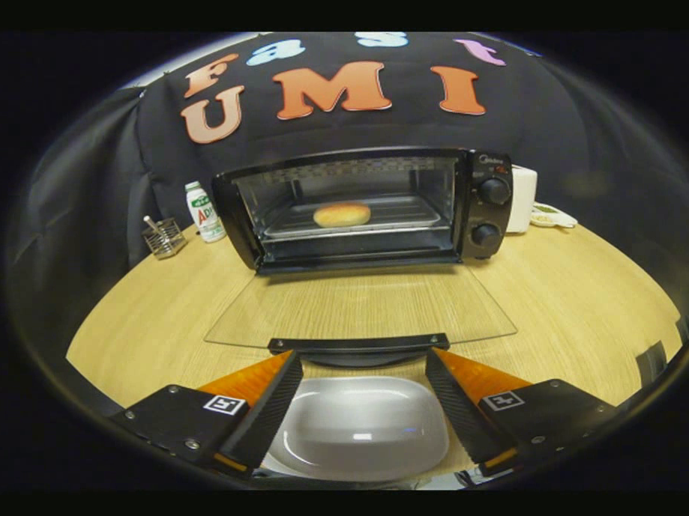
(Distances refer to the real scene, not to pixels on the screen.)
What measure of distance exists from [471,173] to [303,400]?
301 millimetres

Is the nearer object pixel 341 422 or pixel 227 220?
pixel 341 422

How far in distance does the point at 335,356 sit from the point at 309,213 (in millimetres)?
291

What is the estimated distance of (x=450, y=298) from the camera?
0.25m

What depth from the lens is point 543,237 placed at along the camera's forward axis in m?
0.36

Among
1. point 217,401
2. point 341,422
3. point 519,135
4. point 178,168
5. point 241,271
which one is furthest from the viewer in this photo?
point 178,168

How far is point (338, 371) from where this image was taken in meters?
0.19

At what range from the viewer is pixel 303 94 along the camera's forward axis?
65.3 cm

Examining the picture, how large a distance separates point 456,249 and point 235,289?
12.60 inches

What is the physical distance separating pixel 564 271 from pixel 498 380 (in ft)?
0.99

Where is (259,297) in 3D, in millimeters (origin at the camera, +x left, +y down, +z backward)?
(115, 60, -313)

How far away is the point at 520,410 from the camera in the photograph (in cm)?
5.2

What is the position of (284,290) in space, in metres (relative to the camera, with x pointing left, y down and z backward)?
(0.081, 0.050, -0.320)

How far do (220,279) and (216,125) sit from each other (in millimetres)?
795

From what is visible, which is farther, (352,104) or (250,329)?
(352,104)

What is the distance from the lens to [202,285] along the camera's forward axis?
37.6 centimetres

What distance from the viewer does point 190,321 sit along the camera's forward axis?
11.12 inches

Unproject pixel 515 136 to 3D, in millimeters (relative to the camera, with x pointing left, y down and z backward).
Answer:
(-600, -523, -616)

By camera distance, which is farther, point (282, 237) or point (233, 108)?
point (233, 108)

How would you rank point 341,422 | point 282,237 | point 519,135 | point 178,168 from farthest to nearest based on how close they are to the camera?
point 178,168 → point 519,135 → point 282,237 → point 341,422

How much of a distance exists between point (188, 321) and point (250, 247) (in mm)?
152

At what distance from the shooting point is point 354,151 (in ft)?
0.80

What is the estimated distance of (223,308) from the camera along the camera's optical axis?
0.30m
